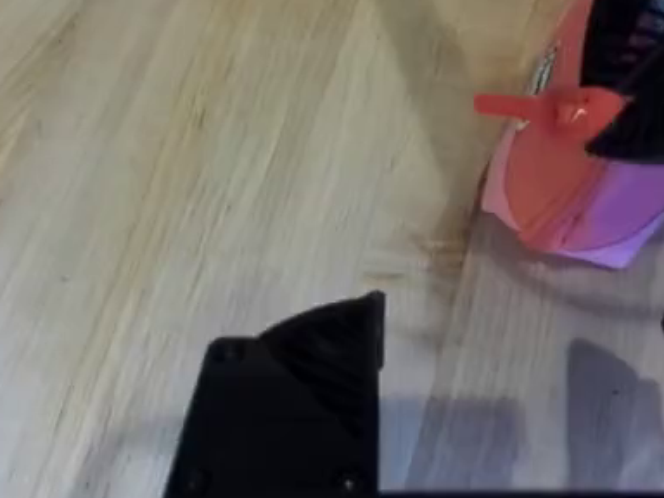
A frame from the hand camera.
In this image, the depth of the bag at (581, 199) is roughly 0.246 metres.
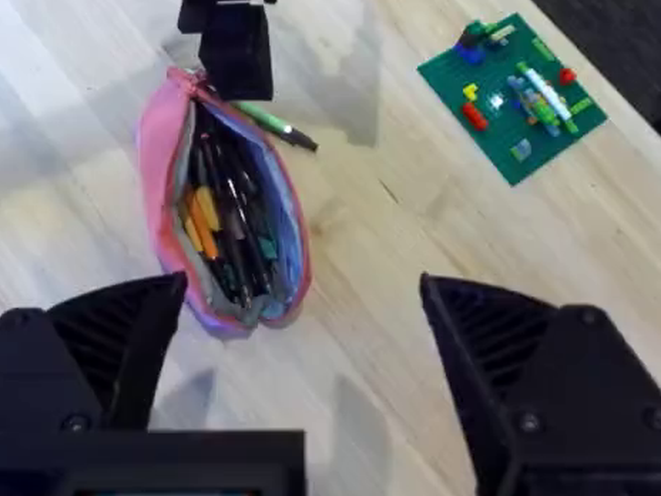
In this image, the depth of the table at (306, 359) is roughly 0.440 metres.
